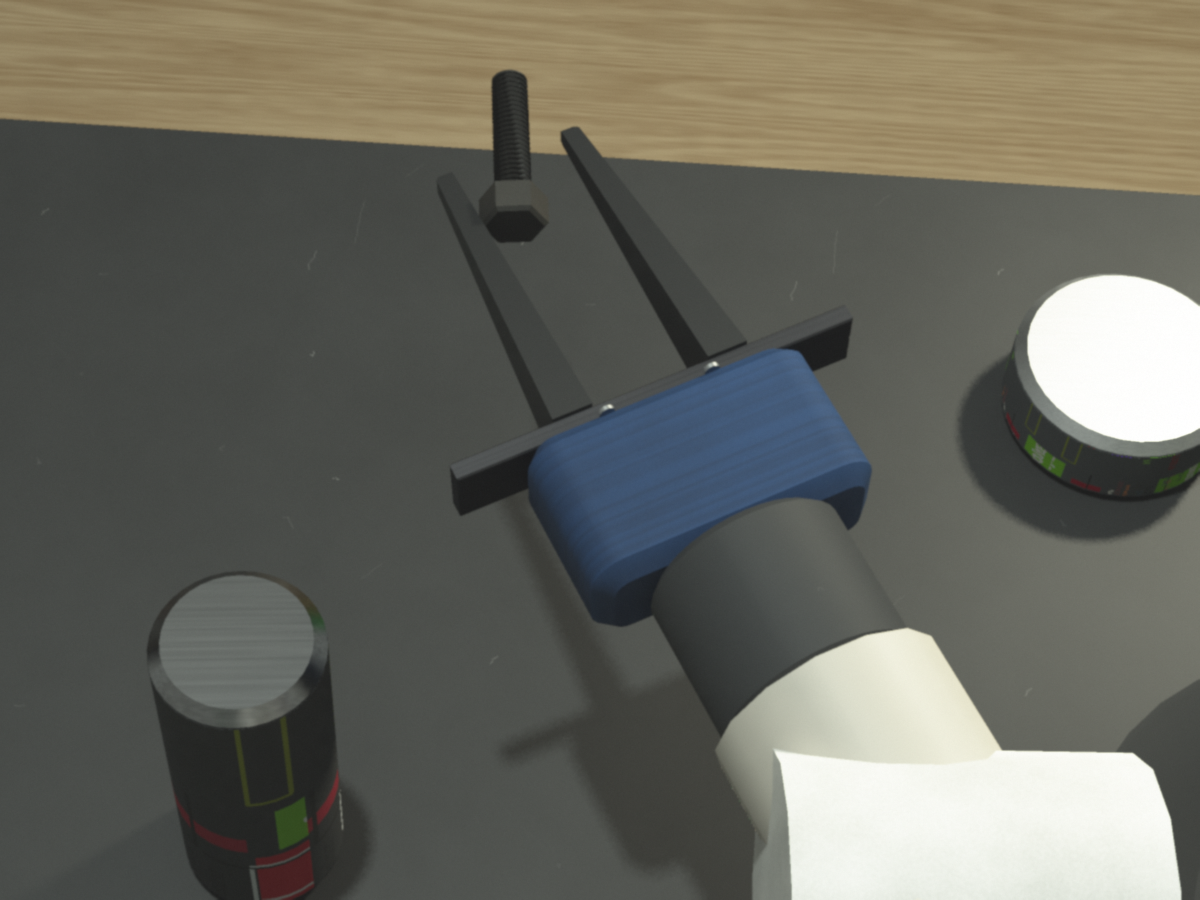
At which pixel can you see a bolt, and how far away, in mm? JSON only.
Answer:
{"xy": [512, 186], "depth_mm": 755}

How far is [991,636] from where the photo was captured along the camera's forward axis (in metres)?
0.887

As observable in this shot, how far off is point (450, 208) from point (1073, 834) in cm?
27.8

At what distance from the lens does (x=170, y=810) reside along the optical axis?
0.832 m

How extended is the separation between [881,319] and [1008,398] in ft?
0.212

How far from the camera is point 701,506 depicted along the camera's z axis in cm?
68.5

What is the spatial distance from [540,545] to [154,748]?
6.22 inches

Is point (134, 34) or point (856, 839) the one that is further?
point (134, 34)

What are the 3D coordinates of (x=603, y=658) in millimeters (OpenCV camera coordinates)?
(1, 74, 874)

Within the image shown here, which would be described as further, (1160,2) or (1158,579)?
(1160,2)

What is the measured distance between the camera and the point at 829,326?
0.726 meters

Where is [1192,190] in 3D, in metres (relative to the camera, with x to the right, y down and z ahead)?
(0.449, -0.197, 1.857)

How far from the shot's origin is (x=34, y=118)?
6.029 feet

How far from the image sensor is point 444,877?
0.824 metres

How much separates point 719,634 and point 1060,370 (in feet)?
0.975

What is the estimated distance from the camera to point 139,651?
0.866 metres

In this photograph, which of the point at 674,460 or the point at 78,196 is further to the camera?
the point at 78,196

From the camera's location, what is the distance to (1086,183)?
185.5 centimetres
